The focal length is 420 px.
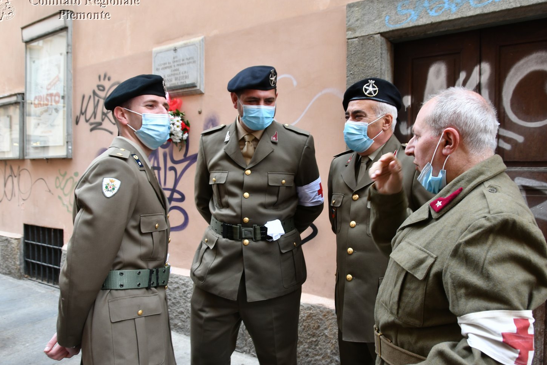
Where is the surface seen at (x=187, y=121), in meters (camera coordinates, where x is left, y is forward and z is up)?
(0.88, 4.37, 0.62)

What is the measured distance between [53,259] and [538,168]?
5.92 metres

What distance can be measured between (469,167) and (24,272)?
688 cm

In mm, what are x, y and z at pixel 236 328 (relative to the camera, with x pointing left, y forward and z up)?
(217, 2512, -868)

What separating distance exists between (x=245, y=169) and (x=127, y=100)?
28.9 inches

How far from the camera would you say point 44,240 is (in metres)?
6.15

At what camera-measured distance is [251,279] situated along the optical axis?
2342 mm

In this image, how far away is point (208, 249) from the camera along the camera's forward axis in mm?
2514

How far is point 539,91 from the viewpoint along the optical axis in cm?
265

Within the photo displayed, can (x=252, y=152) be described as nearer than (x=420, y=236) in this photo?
No

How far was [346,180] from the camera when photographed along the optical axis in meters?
2.41

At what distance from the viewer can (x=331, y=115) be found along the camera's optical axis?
11.1ft

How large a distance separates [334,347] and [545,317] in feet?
4.84

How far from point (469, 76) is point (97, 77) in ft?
14.4

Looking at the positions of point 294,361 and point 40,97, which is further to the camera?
point 40,97

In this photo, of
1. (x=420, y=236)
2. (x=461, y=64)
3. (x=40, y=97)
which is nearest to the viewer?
(x=420, y=236)

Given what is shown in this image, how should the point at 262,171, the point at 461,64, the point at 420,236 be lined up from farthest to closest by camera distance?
the point at 461,64 > the point at 262,171 > the point at 420,236

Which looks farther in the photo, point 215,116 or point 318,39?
point 215,116

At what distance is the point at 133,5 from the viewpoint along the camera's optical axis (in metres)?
5.01

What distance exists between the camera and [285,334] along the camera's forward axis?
2.41 meters

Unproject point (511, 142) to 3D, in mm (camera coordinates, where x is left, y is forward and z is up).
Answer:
(-1565, 2747, 260)

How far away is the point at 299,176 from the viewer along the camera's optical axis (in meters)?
2.54

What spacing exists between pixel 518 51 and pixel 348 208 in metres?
1.58
